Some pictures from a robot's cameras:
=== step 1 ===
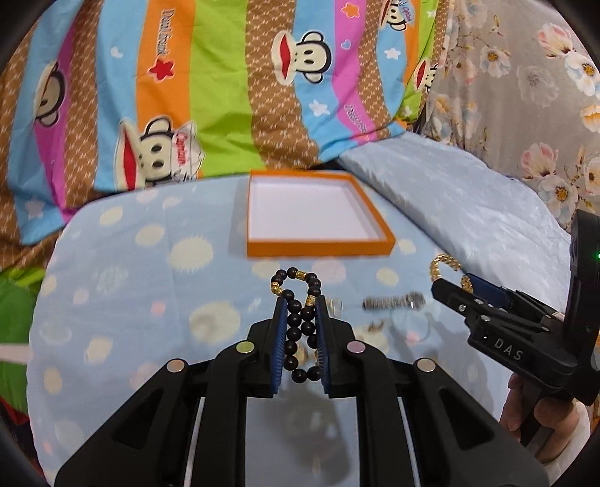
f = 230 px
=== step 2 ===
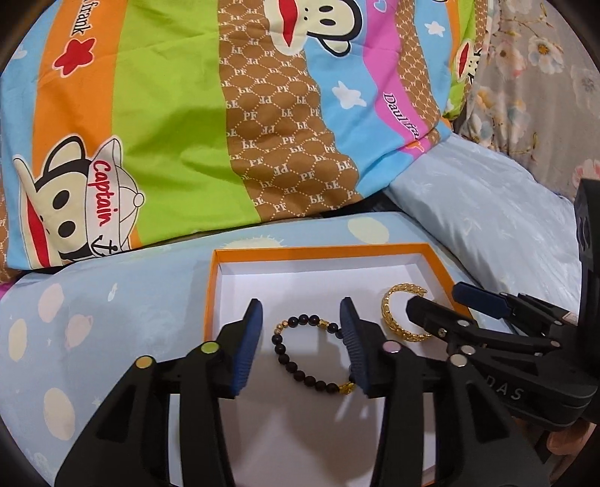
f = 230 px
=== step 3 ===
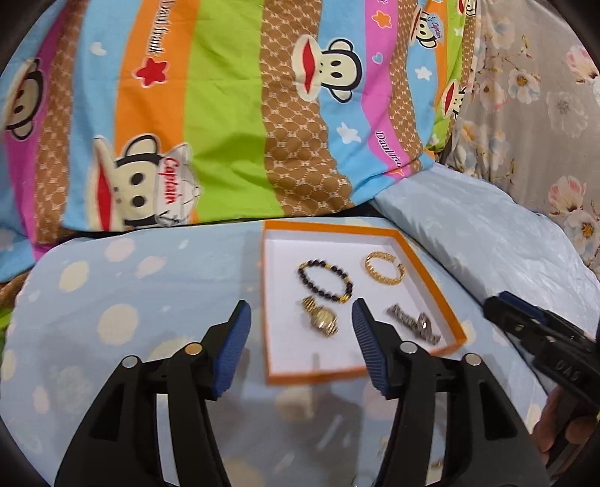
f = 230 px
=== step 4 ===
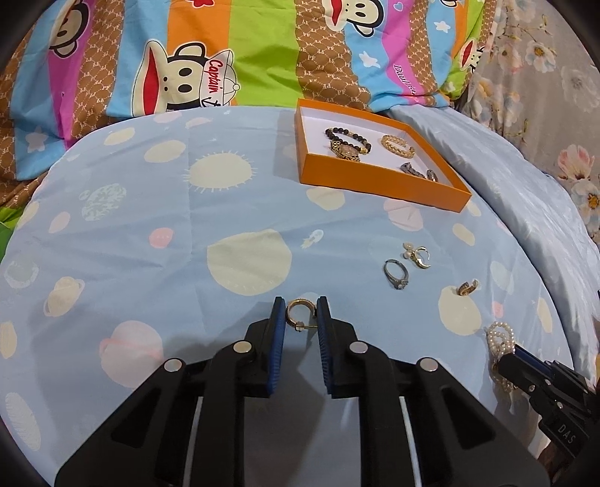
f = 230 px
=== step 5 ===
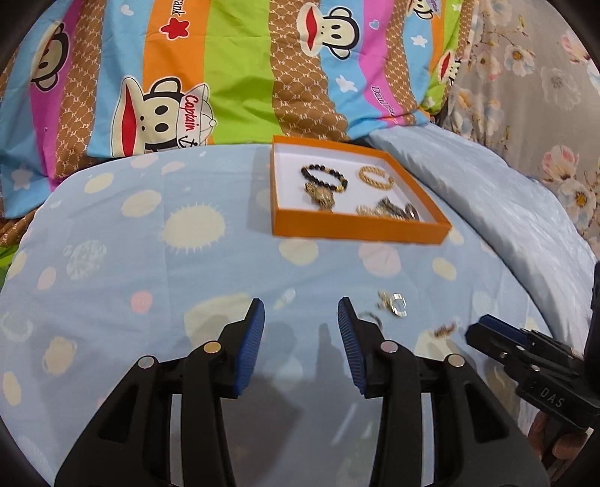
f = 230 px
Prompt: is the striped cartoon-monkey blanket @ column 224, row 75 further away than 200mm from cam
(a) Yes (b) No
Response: a

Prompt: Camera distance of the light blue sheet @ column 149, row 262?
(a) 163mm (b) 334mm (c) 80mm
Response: a

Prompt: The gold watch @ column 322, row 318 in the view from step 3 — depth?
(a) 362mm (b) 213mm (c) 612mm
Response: b

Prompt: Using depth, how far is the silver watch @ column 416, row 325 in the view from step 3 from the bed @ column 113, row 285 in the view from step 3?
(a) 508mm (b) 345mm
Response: b

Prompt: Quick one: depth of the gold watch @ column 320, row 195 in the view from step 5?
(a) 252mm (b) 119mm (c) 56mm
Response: a

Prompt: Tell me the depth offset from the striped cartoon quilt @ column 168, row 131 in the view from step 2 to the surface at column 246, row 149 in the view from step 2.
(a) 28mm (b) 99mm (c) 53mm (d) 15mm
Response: c

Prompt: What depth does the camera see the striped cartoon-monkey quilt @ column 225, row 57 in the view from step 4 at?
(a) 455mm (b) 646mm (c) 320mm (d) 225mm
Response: c

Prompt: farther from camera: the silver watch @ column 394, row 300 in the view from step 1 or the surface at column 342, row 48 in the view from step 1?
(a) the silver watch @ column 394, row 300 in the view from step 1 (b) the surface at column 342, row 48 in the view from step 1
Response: b

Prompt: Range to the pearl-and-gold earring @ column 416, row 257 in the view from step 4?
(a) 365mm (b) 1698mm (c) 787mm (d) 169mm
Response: d

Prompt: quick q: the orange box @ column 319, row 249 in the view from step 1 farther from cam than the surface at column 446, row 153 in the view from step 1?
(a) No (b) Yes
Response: a

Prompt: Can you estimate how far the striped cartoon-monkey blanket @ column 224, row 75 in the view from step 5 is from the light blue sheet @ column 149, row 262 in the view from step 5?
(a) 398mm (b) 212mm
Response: a

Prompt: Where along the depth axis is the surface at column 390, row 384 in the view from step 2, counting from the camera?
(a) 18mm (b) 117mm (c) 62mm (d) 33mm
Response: c

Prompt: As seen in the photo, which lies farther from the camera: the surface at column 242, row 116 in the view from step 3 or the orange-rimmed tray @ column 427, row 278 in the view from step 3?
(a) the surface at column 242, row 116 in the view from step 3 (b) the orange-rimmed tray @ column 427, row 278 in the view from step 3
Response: a

